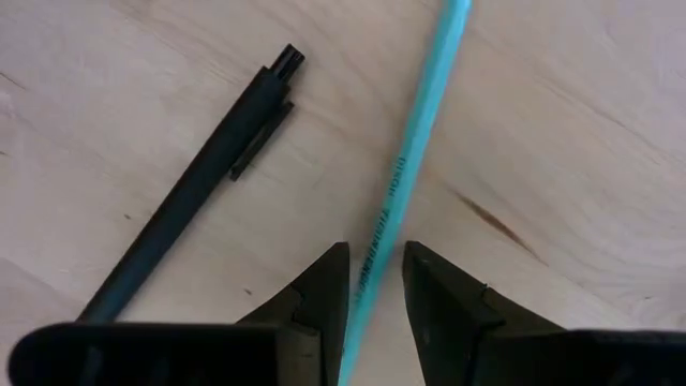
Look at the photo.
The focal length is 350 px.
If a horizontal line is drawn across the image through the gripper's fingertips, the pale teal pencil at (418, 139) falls above it.
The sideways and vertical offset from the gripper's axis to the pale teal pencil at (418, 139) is 12 millimeters to the right and 36 millimeters up.
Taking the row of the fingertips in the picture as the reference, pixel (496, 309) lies below it.
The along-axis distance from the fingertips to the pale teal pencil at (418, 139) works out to 8 millimeters.
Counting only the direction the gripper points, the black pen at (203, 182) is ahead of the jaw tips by 8 millimeters.
